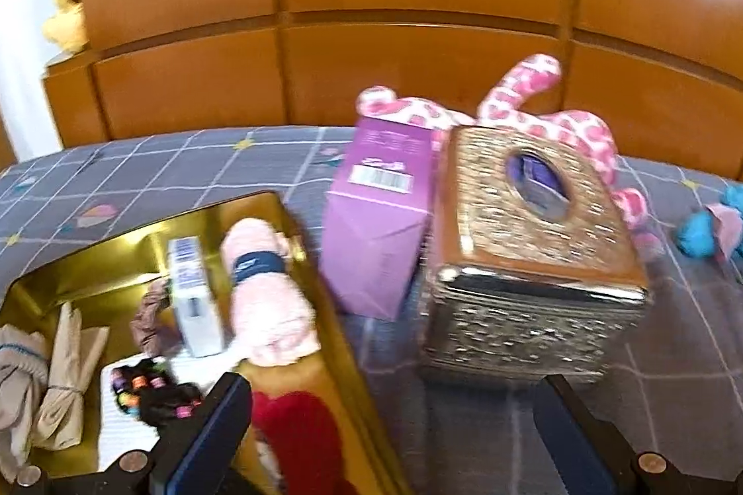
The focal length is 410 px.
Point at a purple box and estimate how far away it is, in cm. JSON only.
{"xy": [378, 207], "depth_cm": 22.5}
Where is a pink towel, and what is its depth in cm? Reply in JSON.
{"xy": [271, 318], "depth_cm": 23.7}
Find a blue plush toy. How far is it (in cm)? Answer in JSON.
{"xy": [698, 234], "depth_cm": 34.1}
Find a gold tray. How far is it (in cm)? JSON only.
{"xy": [102, 279], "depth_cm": 29.4}
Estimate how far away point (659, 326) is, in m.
0.279
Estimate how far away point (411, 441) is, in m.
0.215
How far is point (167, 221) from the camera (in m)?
0.296
